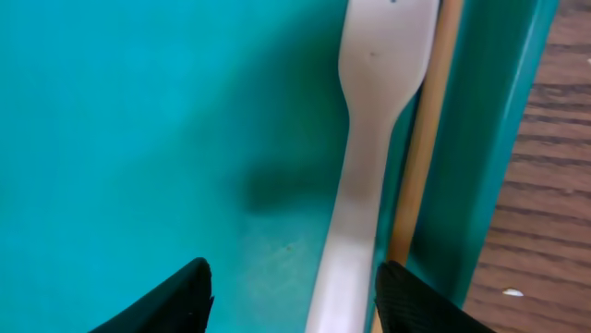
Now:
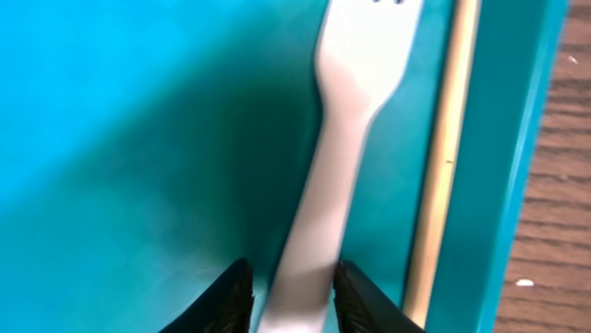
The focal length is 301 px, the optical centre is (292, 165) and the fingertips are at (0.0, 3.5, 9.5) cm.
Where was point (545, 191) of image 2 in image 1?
[545, 203]
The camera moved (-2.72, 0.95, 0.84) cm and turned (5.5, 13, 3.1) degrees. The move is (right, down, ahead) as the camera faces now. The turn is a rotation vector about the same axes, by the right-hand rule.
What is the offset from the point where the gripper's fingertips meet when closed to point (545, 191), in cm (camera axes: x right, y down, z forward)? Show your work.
Match in image 1: (545, 203)
Lens distortion: small
Corrected for the turn = (545, 203) rotated by (-5.5, -13, -3.1) degrees = (450, 215)
Disparity in x = 450 − 545 = -95 px
Pixels from centre = 450 − 292 = 158 px
Depth = (focal length × move right − pixels from centre × move ahead) / disparity = (301 × (-2.72) − 158 × 0.84) / (-95) = (-818.72 − 132.72) / (-95) = -951.44 / (-95) = 10.0 cm
Right of the camera = (x − centre x) × depth / focal length = (545 − 292) × 10.0 / 301 = 8.4 cm
Down from the camera = (y − centre y) × depth / focal length = (191 − 165) × 10.0 / 301 = 0.9 cm
Offset = (right, down, depth) − fingertips = (8.4, 0.9, 10.0) − (0.0, 3.5, 9.5) = (8.4, -2.6, 0.5) cm
Would the fingertips close on that exact spot? no
